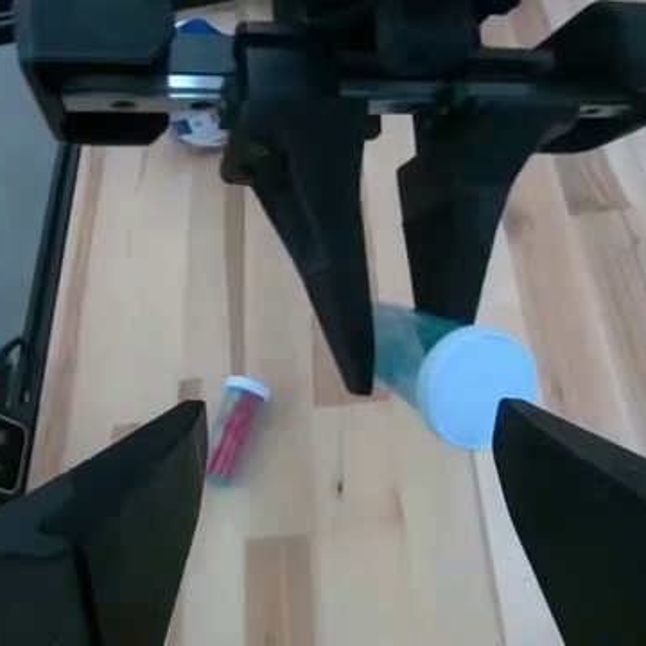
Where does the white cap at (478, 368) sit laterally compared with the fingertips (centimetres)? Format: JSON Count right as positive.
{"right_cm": 2.7}

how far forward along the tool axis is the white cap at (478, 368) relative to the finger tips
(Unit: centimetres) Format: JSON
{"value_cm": 1.7}

